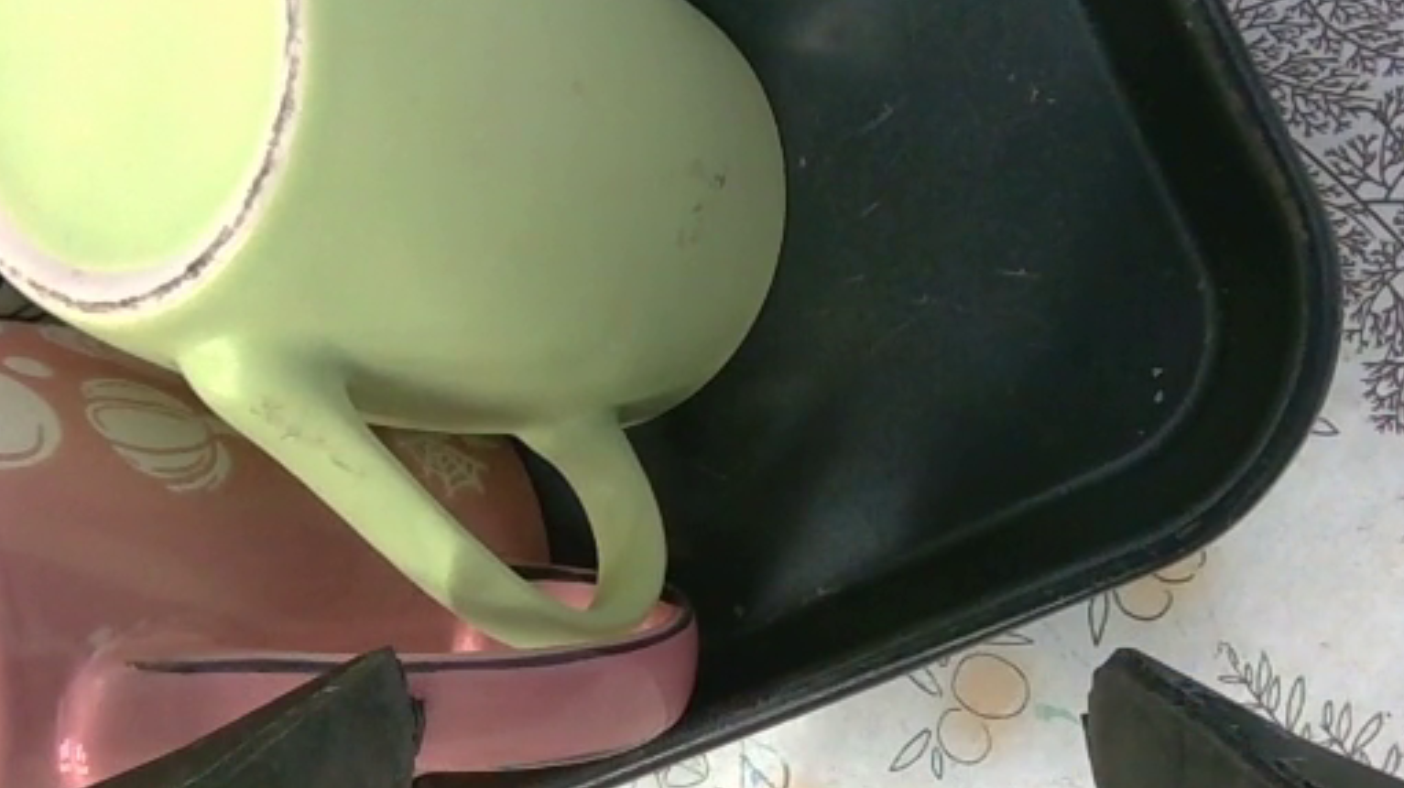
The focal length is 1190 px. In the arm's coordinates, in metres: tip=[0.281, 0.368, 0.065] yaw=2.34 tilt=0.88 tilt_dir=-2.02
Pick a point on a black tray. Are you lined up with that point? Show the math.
Black tray: pixel (1004, 410)
Where the gripper would land, going straight down: (848, 633)
Gap right in the image ≈ 0.021 m
Gap up in the image ≈ 0.036 m
Image right, in the arm's axes = (cos(yaw), sin(yaw)) = (cos(2.34), sin(2.34)) = (-0.696, 0.718)
Image up, in the arm's axes = (-sin(yaw), cos(yaw)) = (-0.718, -0.696)
Move = gap right · image right + gap up · image up = 0.021 · (-0.696, 0.718) + 0.036 · (-0.718, -0.696) = (-0.040, -0.010) m
New position = tip + move = (0.281, 0.368) + (-0.040, -0.010) = (0.241, 0.358) m
Distance to move = √((-0.040)² + (-0.010)²) = 0.041 m
Lined up (within 0.02 m)? 0.041 ≥ 0.02, so no
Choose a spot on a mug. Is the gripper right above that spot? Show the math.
Mug: pixel (358, 146)
Where the gripper would land, going straight down: (848, 633)
Gap right in the image ≈ -0.028 m
Gap up in the image ≈ 0.060 m
Image right, in the arm's axes = (cos(yaw), sin(yaw)) = (cos(2.34), sin(2.34)) = (-0.696, 0.718)
Image up, in the arm's axes = (-sin(yaw), cos(yaw)) = (-0.718, -0.696)
Move = gap right · image right + gap up · image up = -0.028 · (-0.696, 0.718) + 0.060 · (-0.718, -0.696) = (-0.024, -0.062) m
New position = tip + move = (0.281, 0.368) + (-0.024, -0.062) = (0.257, 0.306) m
Distance to move = √((-0.024)² + (-0.062)²) = 0.066 m
Lined up (within 0.02 m)? 0.066 ≥ 0.02, so no
